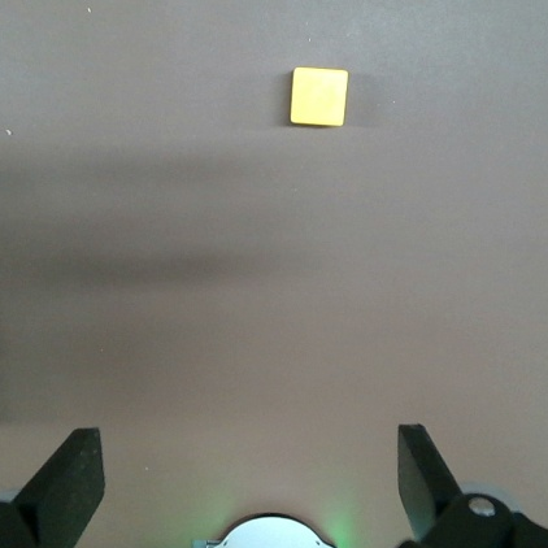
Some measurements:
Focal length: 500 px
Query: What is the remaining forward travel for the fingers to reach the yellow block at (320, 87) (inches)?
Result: 12.4 in.
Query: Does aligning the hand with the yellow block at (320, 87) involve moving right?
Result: yes
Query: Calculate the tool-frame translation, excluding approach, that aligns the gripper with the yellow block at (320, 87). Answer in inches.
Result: 1.8 in right and 6.8 in up.
